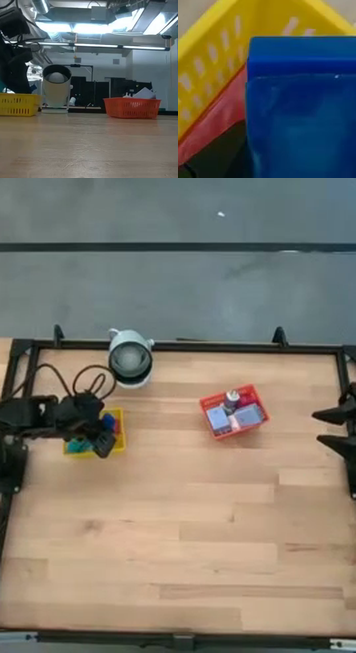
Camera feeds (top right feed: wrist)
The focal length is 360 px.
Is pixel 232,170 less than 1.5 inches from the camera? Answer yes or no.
no

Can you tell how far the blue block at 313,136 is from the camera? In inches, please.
Approximately 4 inches.

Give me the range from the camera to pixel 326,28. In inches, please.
About 5 inches from the camera.

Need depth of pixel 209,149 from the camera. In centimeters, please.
Estimated at 8 centimeters.

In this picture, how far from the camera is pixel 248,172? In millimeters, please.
89 millimeters, roughly.

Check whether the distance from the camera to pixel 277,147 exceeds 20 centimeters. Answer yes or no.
no

